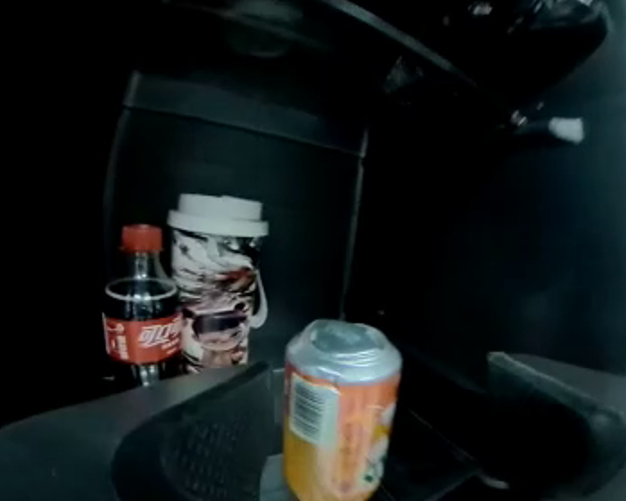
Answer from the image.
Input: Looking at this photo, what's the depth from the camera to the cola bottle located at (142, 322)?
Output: 182 mm from the camera.
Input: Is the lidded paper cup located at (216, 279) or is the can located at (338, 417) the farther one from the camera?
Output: The lidded paper cup is the more distant one.
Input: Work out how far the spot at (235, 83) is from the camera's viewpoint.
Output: The camera is 265 mm from the spot at (235, 83).
